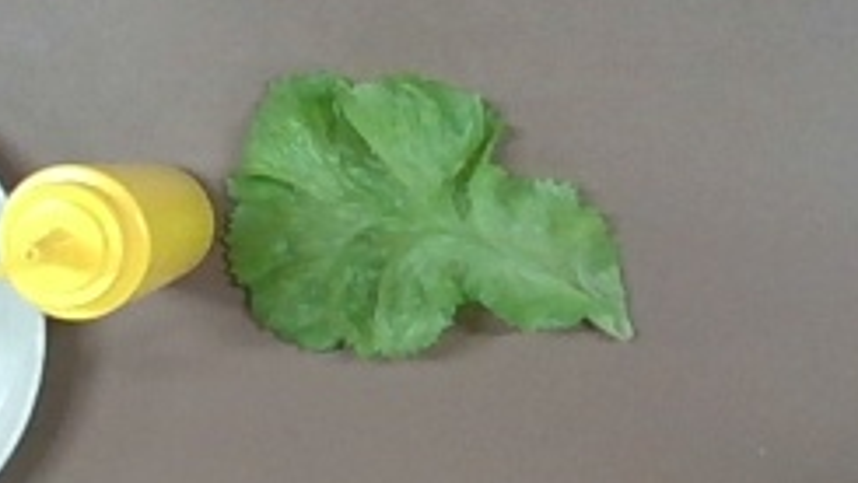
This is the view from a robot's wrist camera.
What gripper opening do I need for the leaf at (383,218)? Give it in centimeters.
10
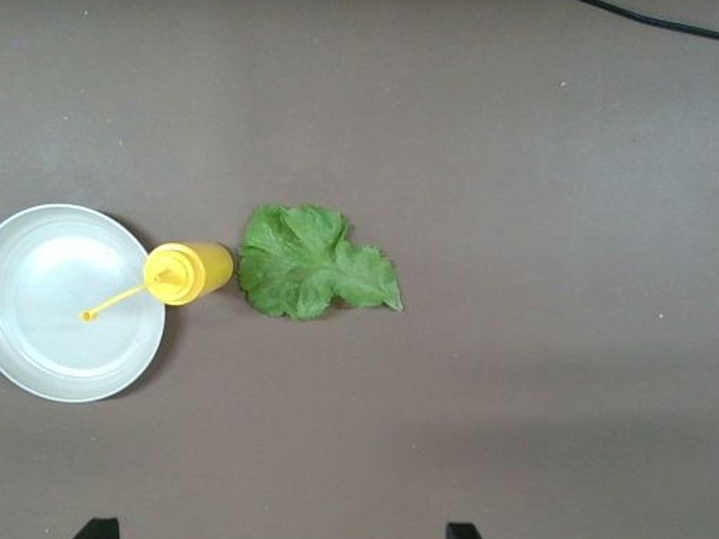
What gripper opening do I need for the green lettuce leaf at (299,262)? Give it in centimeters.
10
